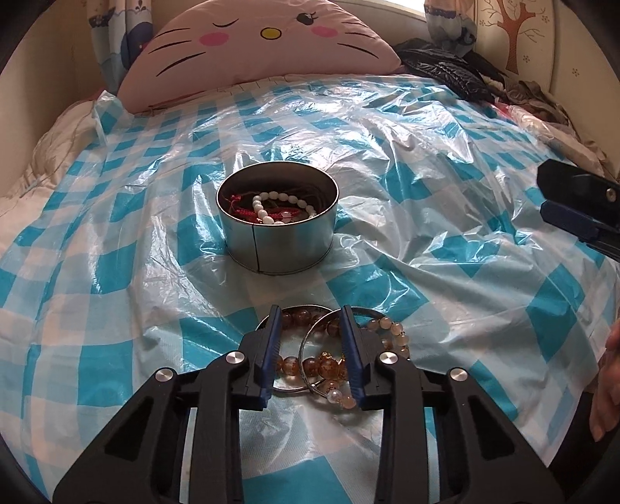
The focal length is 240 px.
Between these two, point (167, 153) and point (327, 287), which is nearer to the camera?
point (327, 287)

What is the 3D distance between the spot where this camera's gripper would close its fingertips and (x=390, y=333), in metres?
0.055

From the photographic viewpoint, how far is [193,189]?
247 millimetres

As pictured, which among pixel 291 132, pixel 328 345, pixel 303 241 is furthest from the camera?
pixel 291 132

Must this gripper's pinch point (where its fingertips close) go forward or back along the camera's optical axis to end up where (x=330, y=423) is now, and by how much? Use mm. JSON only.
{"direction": "back", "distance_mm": 33}

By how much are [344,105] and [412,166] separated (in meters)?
0.280

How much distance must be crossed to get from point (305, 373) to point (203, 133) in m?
0.481

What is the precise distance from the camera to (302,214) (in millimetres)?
214

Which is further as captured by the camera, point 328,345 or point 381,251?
point 381,251

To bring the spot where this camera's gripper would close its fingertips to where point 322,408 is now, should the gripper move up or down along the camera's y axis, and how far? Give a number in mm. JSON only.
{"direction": "down", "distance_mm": 47}

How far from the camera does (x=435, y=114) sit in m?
0.419

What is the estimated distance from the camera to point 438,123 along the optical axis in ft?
1.276

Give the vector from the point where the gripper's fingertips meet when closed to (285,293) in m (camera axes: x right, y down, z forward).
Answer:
(-0.016, -0.005, 0.041)

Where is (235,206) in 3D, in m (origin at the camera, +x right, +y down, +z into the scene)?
(-0.061, -0.038, 0.192)

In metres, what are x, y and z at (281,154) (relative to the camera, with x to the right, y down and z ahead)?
(-0.036, -0.132, 0.302)

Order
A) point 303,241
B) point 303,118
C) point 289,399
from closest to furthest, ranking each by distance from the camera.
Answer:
point 289,399
point 303,241
point 303,118

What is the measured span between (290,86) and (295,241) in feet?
2.233

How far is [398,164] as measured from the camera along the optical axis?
0.854 feet

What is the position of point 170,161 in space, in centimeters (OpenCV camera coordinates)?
(-22.4, -14.9, 32.3)

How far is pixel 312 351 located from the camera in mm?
139

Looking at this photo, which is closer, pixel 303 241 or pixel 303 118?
pixel 303 241

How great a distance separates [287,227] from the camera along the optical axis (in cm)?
15.5

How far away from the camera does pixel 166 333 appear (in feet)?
0.440

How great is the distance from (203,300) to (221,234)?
0.070m

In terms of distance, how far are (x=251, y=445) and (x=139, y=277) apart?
0.526 ft

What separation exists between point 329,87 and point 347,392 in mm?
762

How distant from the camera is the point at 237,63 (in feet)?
1.976
